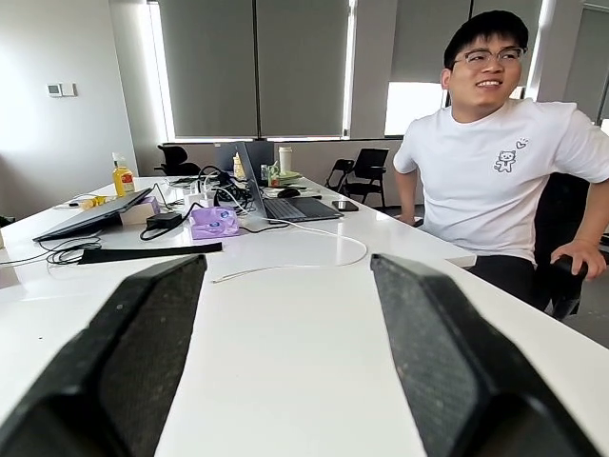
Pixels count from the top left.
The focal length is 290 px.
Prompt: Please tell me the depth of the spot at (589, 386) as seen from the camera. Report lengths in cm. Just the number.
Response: 28.7

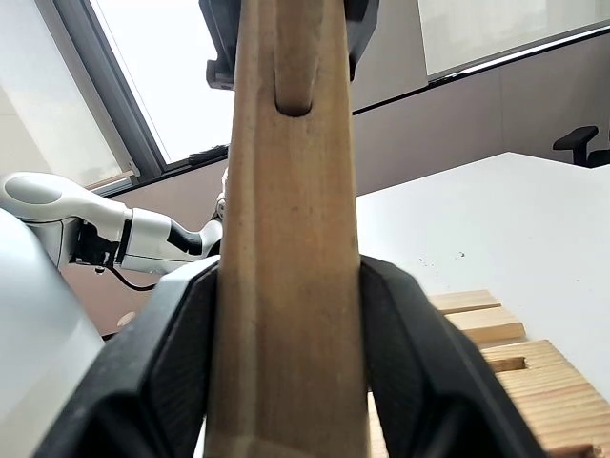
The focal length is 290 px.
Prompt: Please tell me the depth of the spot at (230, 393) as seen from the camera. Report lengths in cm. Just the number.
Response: 7.6

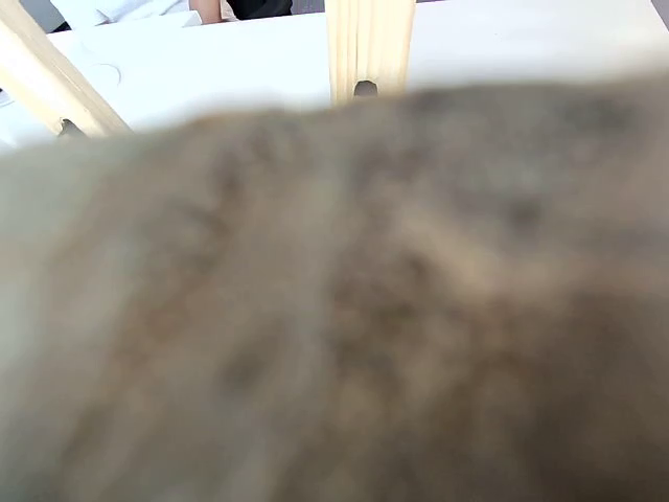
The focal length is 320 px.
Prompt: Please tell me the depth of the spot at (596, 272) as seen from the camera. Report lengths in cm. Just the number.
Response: 6.4

